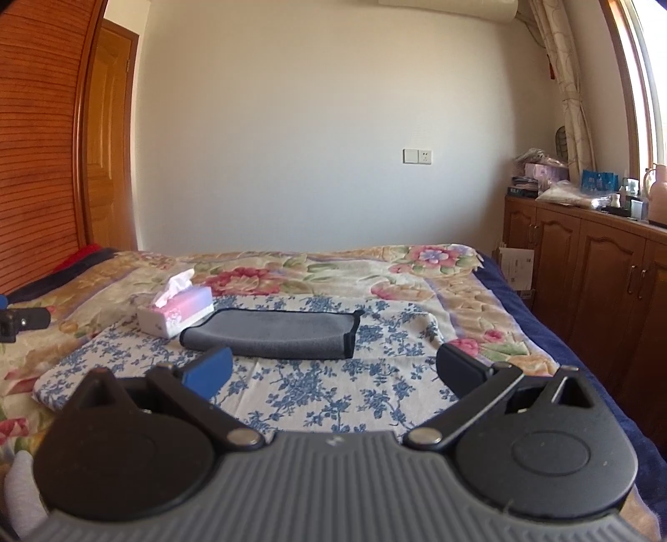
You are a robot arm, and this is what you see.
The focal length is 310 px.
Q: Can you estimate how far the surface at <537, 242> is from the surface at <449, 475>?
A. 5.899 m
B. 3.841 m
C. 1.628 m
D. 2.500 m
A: C.
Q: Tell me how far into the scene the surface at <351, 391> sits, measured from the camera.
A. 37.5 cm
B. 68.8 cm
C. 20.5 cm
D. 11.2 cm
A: A.
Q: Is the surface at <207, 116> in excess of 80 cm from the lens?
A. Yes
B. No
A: A.
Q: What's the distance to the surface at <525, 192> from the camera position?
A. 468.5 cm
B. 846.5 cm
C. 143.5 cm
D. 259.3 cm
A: C.
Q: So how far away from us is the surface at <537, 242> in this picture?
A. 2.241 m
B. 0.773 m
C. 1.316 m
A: C.
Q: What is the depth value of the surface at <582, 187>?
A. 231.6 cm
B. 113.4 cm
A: B.
